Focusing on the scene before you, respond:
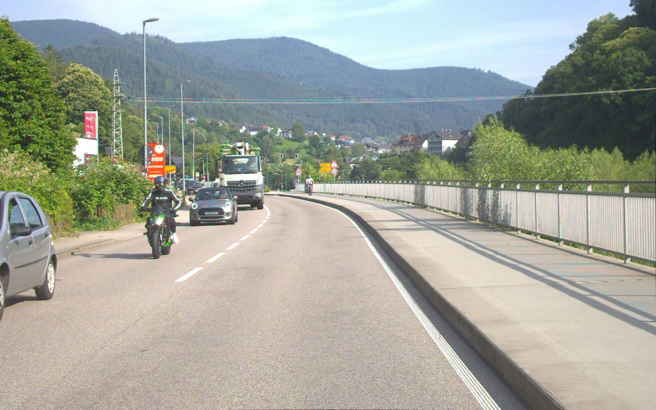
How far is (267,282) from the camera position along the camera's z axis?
17.6 meters

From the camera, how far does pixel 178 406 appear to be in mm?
8047

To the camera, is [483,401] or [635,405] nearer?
[635,405]

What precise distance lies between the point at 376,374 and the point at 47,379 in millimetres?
2540

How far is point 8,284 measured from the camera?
13.3 m

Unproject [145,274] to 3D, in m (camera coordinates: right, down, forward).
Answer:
(-3.00, 1.22, 19.47)

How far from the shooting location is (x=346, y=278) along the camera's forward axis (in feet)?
59.6

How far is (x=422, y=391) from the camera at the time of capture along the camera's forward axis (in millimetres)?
8579

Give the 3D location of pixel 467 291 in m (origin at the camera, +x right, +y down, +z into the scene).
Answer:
(1.68, 1.07, 13.87)

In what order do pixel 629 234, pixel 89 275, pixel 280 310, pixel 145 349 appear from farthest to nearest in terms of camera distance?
pixel 89 275, pixel 629 234, pixel 280 310, pixel 145 349

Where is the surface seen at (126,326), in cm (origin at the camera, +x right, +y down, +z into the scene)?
(-210, 131, 1234)

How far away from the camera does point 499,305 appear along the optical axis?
1239 centimetres

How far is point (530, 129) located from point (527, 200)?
31.7ft

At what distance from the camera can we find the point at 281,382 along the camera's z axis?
8.98 meters

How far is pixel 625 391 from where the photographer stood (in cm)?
741

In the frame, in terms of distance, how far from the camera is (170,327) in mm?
12351

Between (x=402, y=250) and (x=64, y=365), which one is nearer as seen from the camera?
(x=64, y=365)

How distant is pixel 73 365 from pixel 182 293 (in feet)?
20.5

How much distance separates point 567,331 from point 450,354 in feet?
3.45

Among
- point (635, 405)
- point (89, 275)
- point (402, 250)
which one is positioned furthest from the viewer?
point (402, 250)

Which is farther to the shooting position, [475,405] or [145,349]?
[145,349]

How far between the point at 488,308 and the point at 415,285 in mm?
4930

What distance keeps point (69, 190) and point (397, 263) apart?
44.5 ft
